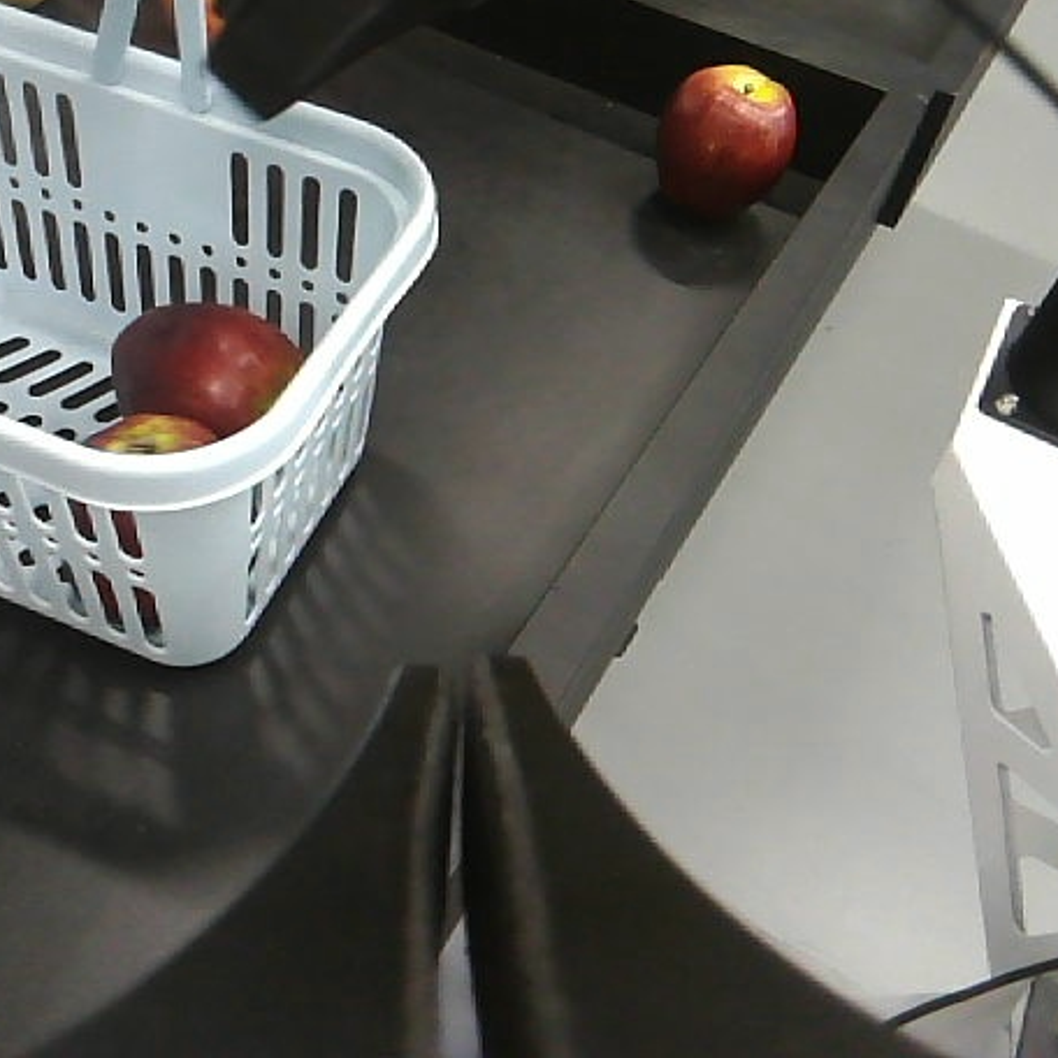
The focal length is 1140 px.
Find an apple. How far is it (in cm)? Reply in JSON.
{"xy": [729, 124], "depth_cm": 62.6}
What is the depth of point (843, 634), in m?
1.332
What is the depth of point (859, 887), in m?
1.127
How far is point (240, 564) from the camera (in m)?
0.403
